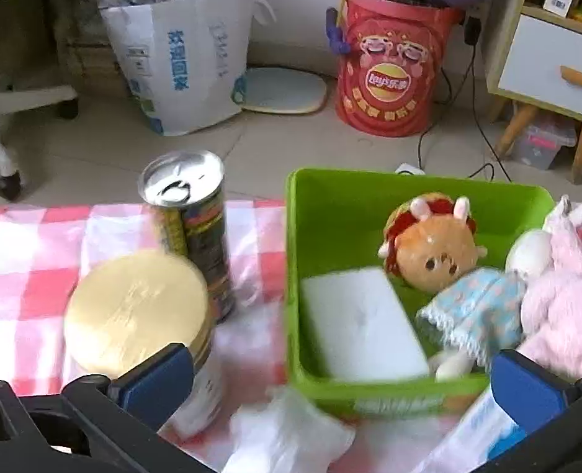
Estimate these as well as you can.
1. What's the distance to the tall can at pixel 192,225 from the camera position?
Roughly 27.6 centimetres.
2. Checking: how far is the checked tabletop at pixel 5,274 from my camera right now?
Approximately 37.5 centimetres.
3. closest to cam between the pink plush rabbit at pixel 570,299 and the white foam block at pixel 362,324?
That's the pink plush rabbit.
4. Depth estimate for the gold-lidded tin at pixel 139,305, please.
I'd say 23.7 centimetres.
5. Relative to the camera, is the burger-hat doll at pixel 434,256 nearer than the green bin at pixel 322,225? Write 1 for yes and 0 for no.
1
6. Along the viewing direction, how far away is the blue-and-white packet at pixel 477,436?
Estimated at 19.1 centimetres.
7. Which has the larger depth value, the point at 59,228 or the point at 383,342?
The point at 59,228 is the farther one.
